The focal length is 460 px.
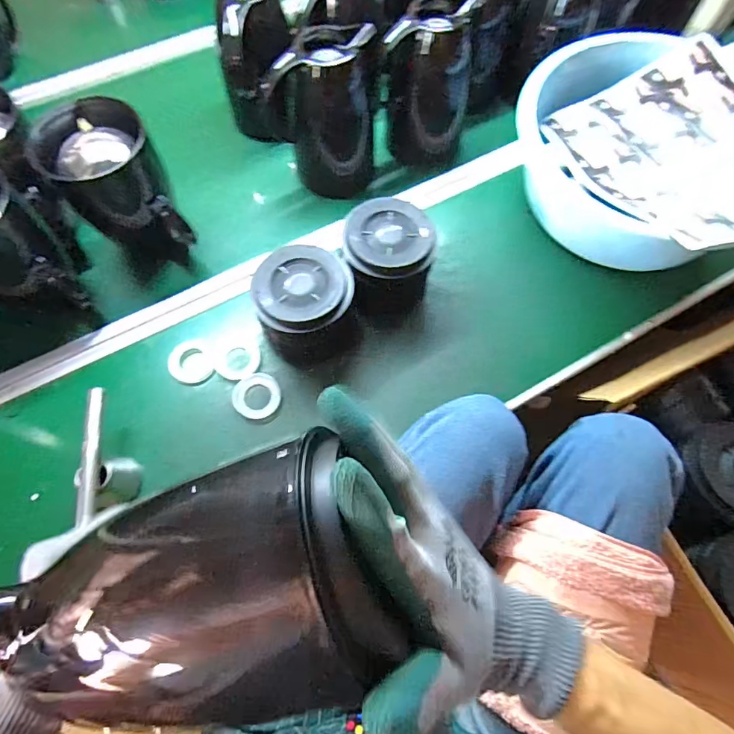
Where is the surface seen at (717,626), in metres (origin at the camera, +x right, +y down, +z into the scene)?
(0.367, 0.272, 0.480)

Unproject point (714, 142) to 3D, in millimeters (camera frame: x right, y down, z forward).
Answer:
(484, -313, 639)

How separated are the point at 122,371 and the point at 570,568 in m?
0.580

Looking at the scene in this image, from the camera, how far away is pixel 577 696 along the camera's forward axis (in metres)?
0.252

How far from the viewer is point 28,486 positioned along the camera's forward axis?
1.944 feet

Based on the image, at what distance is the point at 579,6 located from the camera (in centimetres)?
69.0

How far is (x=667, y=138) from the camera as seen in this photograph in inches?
25.98

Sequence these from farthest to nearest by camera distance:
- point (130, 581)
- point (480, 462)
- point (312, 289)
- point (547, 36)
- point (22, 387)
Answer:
point (547, 36) → point (22, 387) → point (312, 289) → point (480, 462) → point (130, 581)

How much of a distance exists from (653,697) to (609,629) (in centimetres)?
13.8

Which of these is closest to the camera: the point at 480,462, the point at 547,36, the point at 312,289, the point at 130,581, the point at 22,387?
the point at 130,581

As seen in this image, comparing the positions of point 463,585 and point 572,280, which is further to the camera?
point 572,280

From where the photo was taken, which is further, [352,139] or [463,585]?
[352,139]

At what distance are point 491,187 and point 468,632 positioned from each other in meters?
0.640

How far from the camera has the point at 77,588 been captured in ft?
0.814

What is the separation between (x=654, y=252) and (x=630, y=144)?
0.204 meters

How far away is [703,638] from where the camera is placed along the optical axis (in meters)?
0.491

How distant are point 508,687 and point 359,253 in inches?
18.00

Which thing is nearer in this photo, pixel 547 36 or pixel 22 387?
pixel 22 387

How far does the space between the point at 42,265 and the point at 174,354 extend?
18.5cm

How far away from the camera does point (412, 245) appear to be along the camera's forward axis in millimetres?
571

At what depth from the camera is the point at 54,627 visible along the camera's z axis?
0.829 feet

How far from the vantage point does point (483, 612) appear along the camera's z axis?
243mm

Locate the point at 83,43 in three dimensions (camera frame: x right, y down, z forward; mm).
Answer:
(-586, -670, 950)
